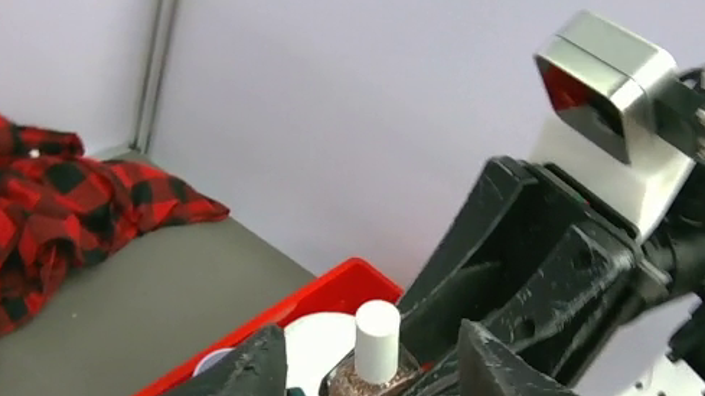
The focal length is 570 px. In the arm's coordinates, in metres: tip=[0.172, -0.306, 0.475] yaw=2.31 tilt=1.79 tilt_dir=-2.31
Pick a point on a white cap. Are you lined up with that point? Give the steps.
White cap: pixel (377, 318)
Spot straight below the gripper: below the picture
Error right in the picture ~ 0.012 m
Error up in the picture ~ 0.037 m
Picture right, in the arm's axes = (cos(yaw), sin(yaw)) = (cos(2.31), sin(2.31)) = (-0.674, 0.739)
Picture up, in the arm's axes = (-sin(yaw), cos(yaw)) = (-0.739, -0.674)
Move = error right * picture right + error up * picture up = 0.012 * (-0.674, 0.739) + 0.037 * (-0.739, -0.674) = (-0.035, -0.016) m
Goal = tip + move = (0.172, -0.306) + (-0.035, -0.016) = (0.137, -0.322) m
Length of the move = sqrt((-0.035)**2 + (-0.016)**2) = 0.038 m
Lined up (within 0.02 m)? 0.038 >= 0.02, so no
